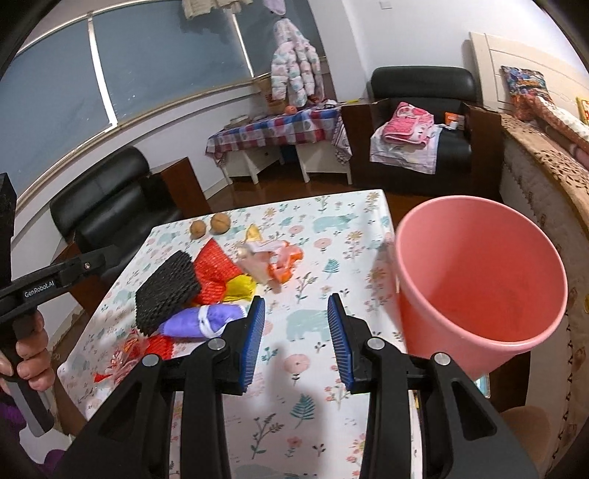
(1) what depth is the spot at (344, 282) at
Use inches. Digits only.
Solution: 9.8
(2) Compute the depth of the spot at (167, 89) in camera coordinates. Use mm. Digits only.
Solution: 1348
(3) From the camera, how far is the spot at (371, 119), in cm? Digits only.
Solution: 105.9
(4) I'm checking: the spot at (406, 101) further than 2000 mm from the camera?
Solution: No.
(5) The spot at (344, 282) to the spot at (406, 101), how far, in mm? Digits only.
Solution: 1569
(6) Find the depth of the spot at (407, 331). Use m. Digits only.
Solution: 0.186
